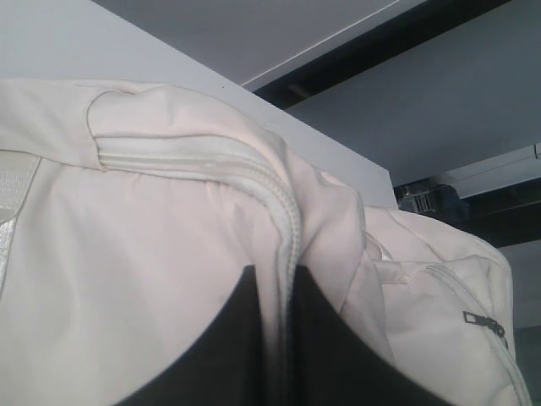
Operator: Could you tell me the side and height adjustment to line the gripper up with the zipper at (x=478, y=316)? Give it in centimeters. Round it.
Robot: 18 to the right / 17 down
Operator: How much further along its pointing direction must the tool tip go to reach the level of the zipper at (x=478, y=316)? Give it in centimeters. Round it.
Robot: 21
